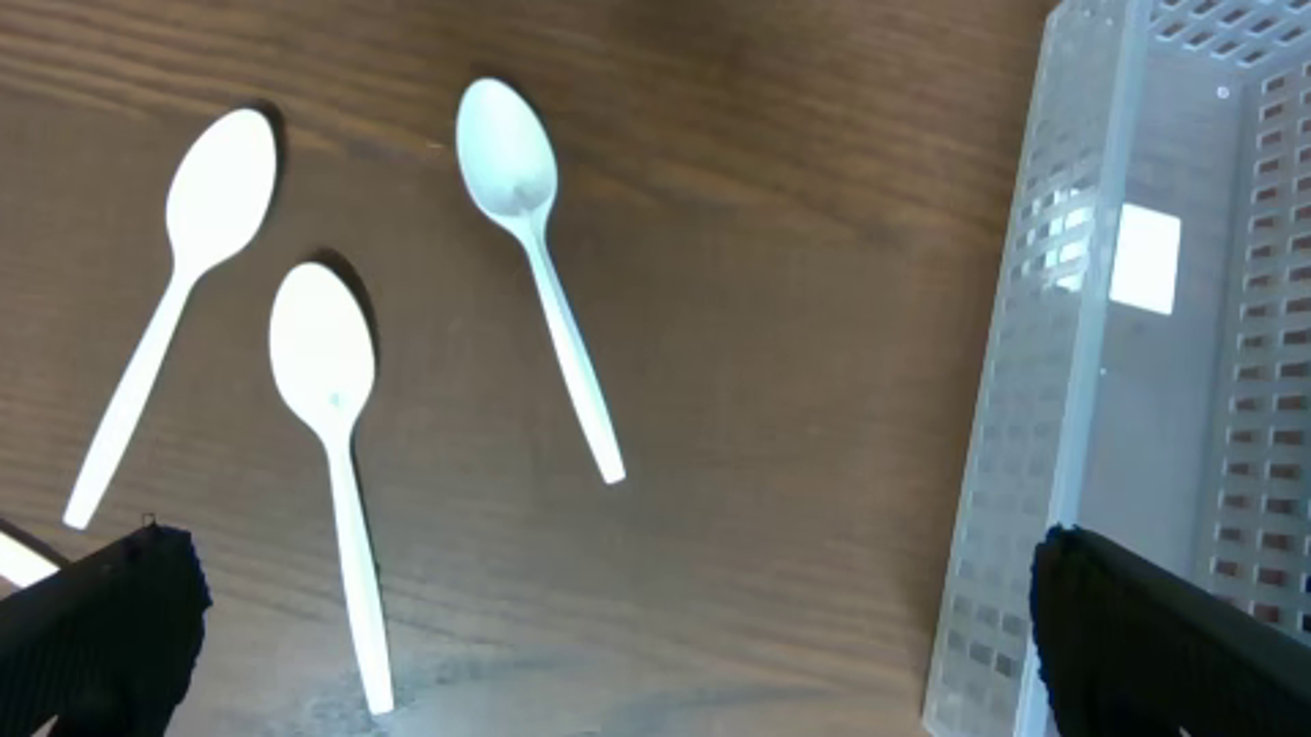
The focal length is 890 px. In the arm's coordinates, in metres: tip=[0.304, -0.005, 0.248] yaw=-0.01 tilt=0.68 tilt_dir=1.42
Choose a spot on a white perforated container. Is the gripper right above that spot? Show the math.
White perforated container: at (1211, 424)
Where the gripper would land: (526, 491)
Gap right in the picture: about 0.295 m
Gap up in the picture: about 0.029 m
Picture right, in the arm's axes = (cos(yaw), sin(yaw)) = (cos(-0.01), sin(-0.01)) = (1.000, -0.010)
Picture up, in the arm's axes = (-sin(yaw), cos(yaw)) = (0.010, 1.000)
Move = gap right * picture right + gap up * picture up = 0.295 * (1.000, -0.010) + 0.029 * (0.010, 1.000) = (0.295, 0.026) m
New position = tip + move = (0.304, -0.005) + (0.295, 0.026) = (0.599, 0.021) m
Distance to move = sqrt(0.295^2 + 0.026^2) = 0.296 m
Lined up (within 0.02 m)? 0.296 >= 0.02, so no
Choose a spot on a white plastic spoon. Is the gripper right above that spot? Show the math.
White plastic spoon: at (501, 137)
Where the gripper would land: (526, 491)
Gap right in the picture: about -0.015 m
Gap up in the picture: about 0.140 m
Picture right, in the arm's axes = (cos(yaw), sin(yaw)) = (cos(-0.01), sin(-0.01)) = (1.000, -0.010)
Picture up, in the arm's axes = (-sin(yaw), cos(yaw)) = (0.010, 1.000)
Move = gap right * picture right + gap up * picture up = -0.015 * (1.000, -0.010) + 0.140 * (0.010, 1.000) = (-0.014, 0.140) m
New position = tip + move = (0.304, -0.005) + (-0.014, 0.140) = (0.290, 0.135) m
Distance to move = sqrt((-0.014)^2 + 0.140^2) = 0.141 m
Lined up (within 0.02 m)? 0.141 >= 0.02, so no
